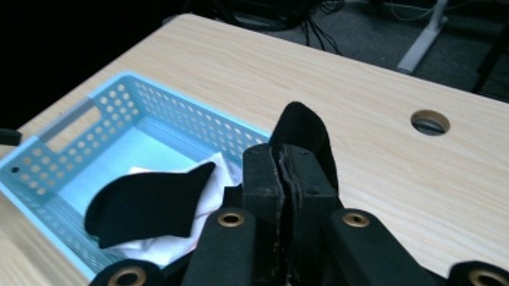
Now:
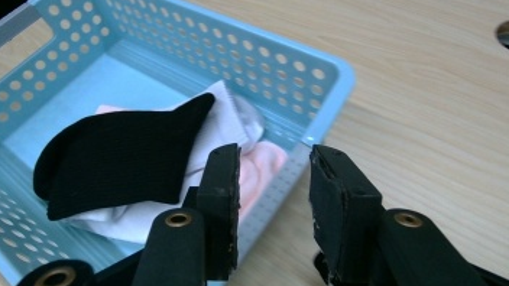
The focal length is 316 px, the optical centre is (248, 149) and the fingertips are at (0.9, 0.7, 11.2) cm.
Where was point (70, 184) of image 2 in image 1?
[114, 223]
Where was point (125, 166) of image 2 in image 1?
[153, 211]
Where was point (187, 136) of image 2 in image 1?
[196, 191]
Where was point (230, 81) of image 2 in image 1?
[226, 152]
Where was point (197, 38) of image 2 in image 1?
[204, 122]
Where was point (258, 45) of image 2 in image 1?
[244, 132]
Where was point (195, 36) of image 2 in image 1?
[203, 121]
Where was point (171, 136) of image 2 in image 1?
[185, 191]
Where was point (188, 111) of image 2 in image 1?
[197, 173]
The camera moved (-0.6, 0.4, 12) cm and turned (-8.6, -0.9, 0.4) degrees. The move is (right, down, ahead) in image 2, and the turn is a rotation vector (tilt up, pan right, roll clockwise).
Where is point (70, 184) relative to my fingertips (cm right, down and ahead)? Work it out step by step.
Match in image 1: (114, 223)
Lens distortion: small
With the camera's turn undone = (114, 223) rotated by (8.6, 0.9, -0.4) degrees = (123, 175)
Parallax in x = 123 − 70 = 53 px
Pixels from centre = 123 − 248 = -125 px
Depth = (focal length × move right − pixels from centre × move ahead) ÷ parallax = (316 × (-0.6) − (-125) × 12) ÷ 53 = (-189.6 − (-1500)) ÷ 53 = 1310.4 ÷ 53 = 24.7 cm
Right of the camera ≈ -14.1 cm
Down from the camera ≈ 2.7 cm
From the fingertips = (right, down, depth) − fingertips = (-14.1, 2.7, 24.7) − (0.9, 0.7, 11.2) = (-15.0, 2.0, 13.5) cm
Would the fingertips close on that exact spot? no
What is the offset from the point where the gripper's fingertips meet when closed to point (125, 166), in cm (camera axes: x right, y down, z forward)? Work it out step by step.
Match in image 1: (153, 211)
Lens distortion: small
With the camera's turn undone = (153, 211) rotated by (8.6, 0.9, -0.4) degrees = (160, 163)
Parallax in x = 160 − 125 = 35 px
Pixels from centre = 160 − 248 = -88 px
Depth = (focal length × move right − pixels from centre × move ahead) ÷ parallax = (316 × (-0.6) − (-88) × 12) ÷ 35 = (-189.6 − (-1056)) ÷ 35 = 866.4 ÷ 35 = 24.8 cm
Right of the camera = (x − centre x) × depth ÷ focal length = (125 − 248) × 24.8 ÷ 316 = -9.7 cm
Down from the camera = (y − centre y) × depth ÷ focal length = (166 − 149) × 24.8 ÷ 316 = 1.3 cm
From the fingertips = (right, down, depth) − fingertips = (-9.7, 1.3, 24.8) − (0.9, 0.7, 11.2) = (-10.6, 0.6, 13.6) cm
Would the fingertips close on that exact spot? no
